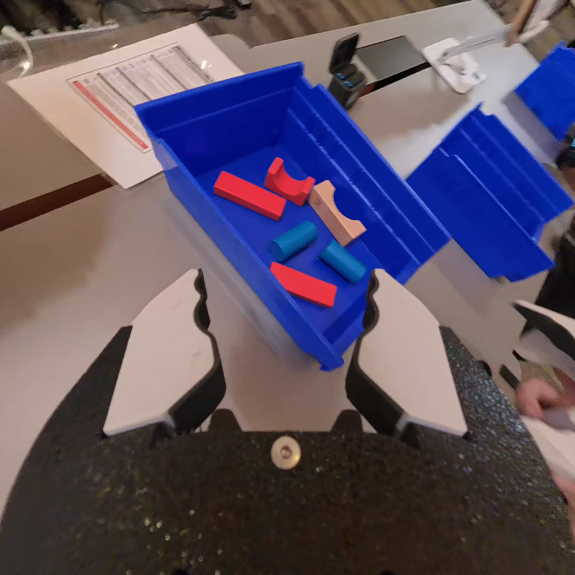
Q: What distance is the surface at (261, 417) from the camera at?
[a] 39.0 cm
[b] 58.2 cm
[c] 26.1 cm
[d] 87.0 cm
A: c
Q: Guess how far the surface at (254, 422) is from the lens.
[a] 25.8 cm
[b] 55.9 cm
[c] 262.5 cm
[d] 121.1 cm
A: a
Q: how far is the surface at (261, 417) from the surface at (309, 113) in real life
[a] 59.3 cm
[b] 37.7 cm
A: b
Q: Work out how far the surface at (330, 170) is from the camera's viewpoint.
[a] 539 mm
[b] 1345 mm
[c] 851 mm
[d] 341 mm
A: d
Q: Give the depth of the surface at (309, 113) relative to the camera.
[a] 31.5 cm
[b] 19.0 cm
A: a
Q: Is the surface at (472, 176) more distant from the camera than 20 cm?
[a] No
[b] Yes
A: b
